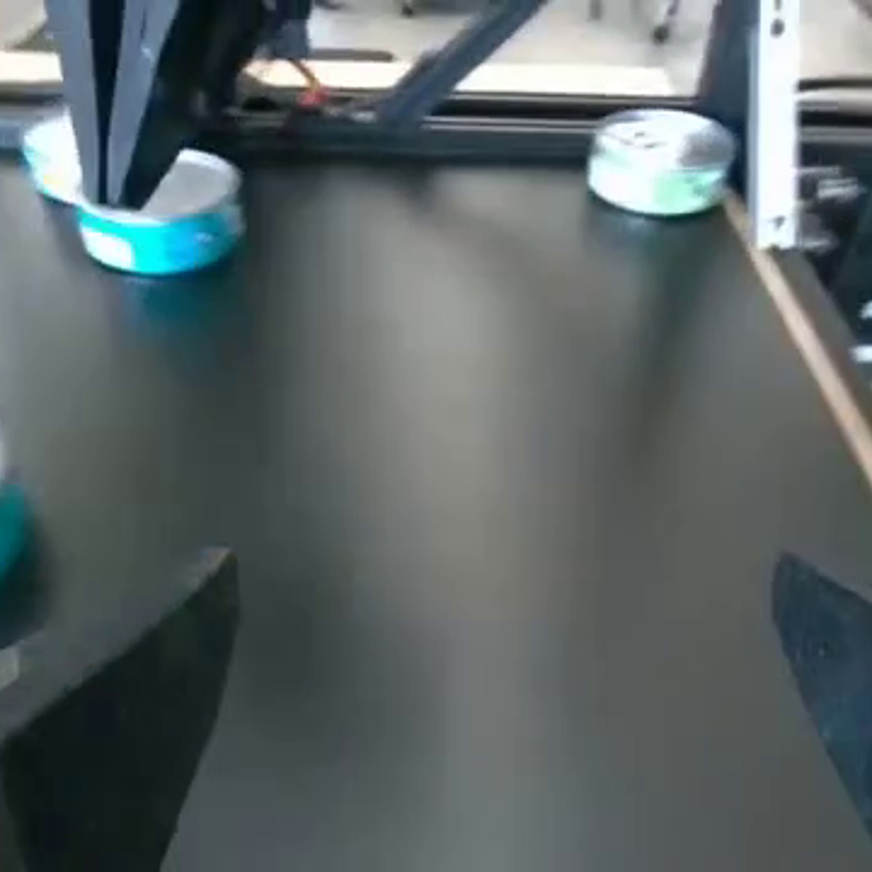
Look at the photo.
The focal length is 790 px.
Figure out if the end effector must move up or down in its own image frame to point at the blue-labelled can @ (170, 238).
up

In the gripper's camera frame: up or down to point at the silver-lidded can @ (664, 148)?
up

Relative to my gripper, is the blue-labelled can @ (170, 238) on the left or the right?
left

how much further does the gripper need to advance to be level with the blue-labelled can @ (170, 238)
(in centimetres) Number only.
31.8

How far should the hand move laterally to line up with the silver-lidded can @ (664, 148) (centimetres)?
12.4 to the right

if the hand moves 17 cm straight ahead, does it still fall short of the silver-lidded can @ (664, 148)
Yes.

